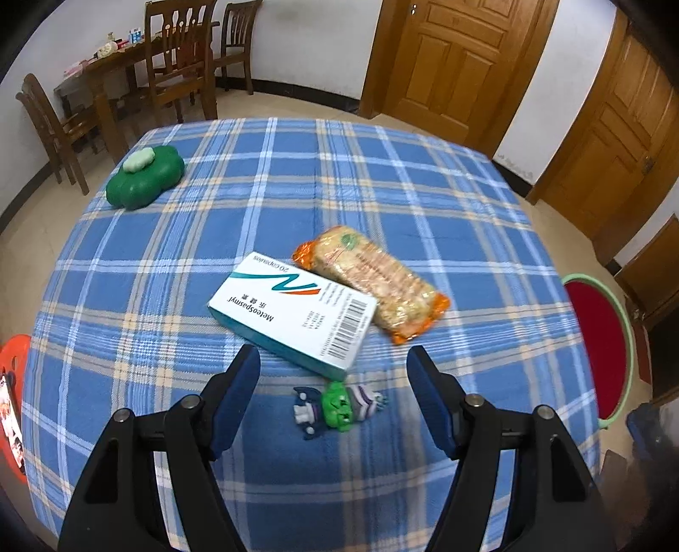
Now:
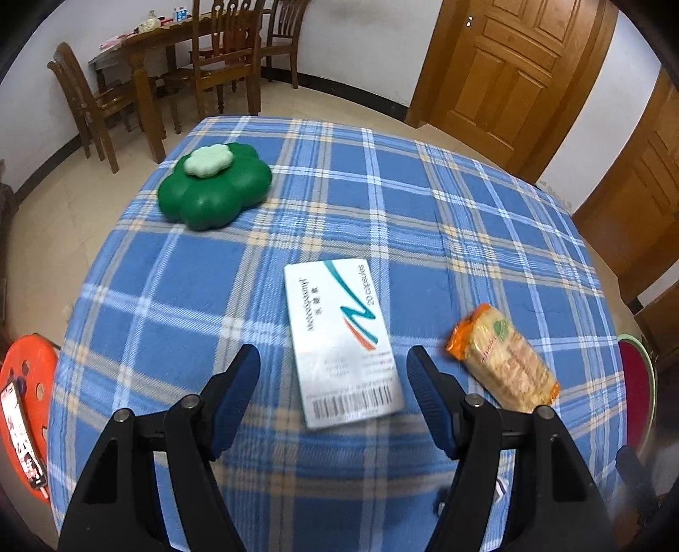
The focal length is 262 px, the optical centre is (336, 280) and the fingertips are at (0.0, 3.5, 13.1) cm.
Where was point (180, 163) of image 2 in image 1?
[121, 165]
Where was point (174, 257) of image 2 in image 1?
[115, 230]
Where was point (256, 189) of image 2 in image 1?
[171, 174]
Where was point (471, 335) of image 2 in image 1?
[315, 246]
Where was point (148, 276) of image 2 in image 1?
[98, 246]
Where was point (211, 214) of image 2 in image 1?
[139, 195]
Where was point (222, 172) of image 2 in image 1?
[147, 166]
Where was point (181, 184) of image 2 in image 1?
[121, 180]
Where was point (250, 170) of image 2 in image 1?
[167, 162]
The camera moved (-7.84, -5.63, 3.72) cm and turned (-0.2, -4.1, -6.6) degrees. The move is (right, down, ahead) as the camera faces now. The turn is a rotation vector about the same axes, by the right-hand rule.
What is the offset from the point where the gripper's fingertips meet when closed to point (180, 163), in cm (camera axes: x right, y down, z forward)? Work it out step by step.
Same point in image 1: (121, 165)
Lens distortion: too large to triangulate
Estimated depth ~ 17.5 cm
Right of the camera ~ -13.2 cm
Down from the camera ~ -9.9 cm
Offset = (right, down, depth) - fingertips = (-13.2, -9.9, 17.5) - (0.0, 3.5, 13.1) = (-13.2, -13.4, 4.4) cm
Would closing now pinch that exact spot? no
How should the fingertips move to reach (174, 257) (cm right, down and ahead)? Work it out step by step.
Same point in image 1: (115, 230)
Lens distortion: too large to triangulate
Estimated depth ~ 15.9 cm
Right of the camera ~ -11.5 cm
Down from the camera ~ -1.7 cm
Offset = (right, down, depth) - fingertips = (-11.5, -1.7, 15.9) - (0.0, 3.5, 13.1) = (-11.5, -5.2, 2.8) cm
Would closing now pinch that exact spot? no
